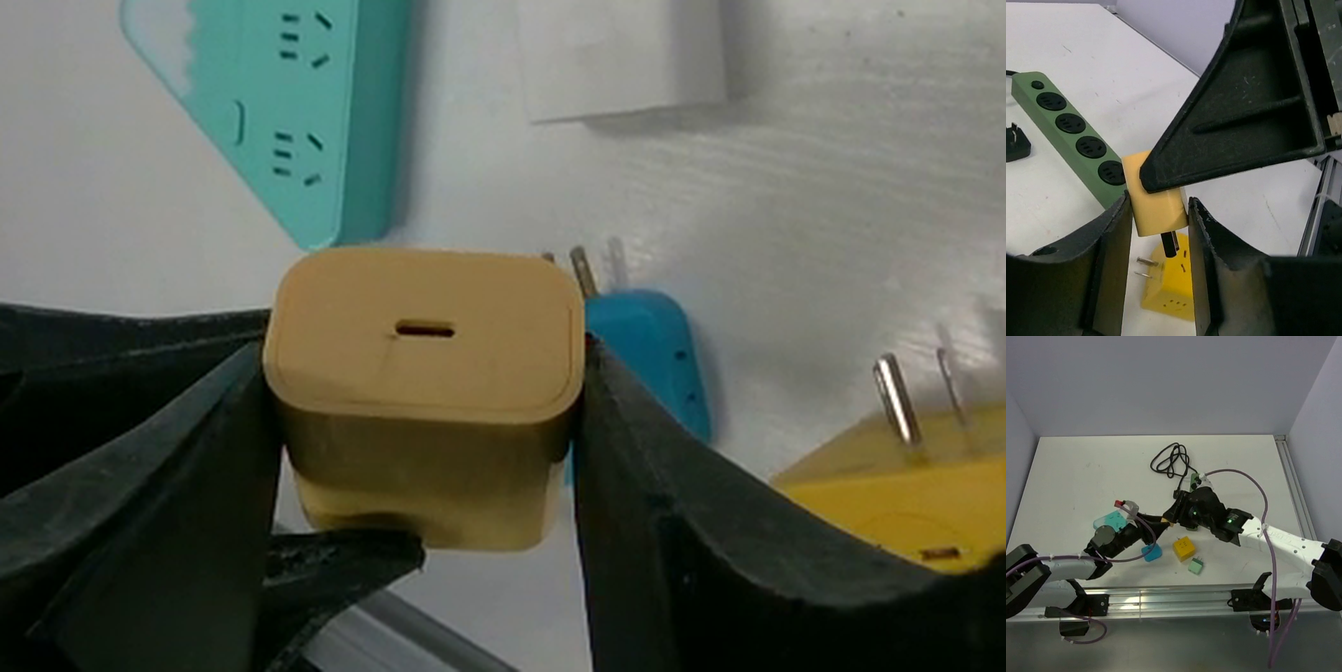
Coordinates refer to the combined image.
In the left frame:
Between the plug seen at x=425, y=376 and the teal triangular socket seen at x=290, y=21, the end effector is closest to the plug.
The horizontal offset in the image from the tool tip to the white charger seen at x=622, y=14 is 4.7 centimetres right.
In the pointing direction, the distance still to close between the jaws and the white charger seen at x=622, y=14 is 13.6 centimetres.
